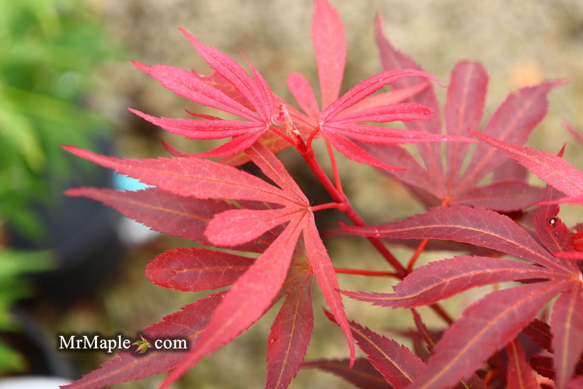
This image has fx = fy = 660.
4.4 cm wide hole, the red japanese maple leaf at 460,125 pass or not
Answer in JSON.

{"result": false}

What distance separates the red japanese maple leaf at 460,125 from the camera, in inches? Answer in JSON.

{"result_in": 6.6}

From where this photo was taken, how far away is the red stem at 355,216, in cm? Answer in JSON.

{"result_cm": 14.8}

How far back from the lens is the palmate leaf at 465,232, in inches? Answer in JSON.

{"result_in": 5.2}

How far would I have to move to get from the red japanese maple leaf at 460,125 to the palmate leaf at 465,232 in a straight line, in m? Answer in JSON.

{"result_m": 0.046}

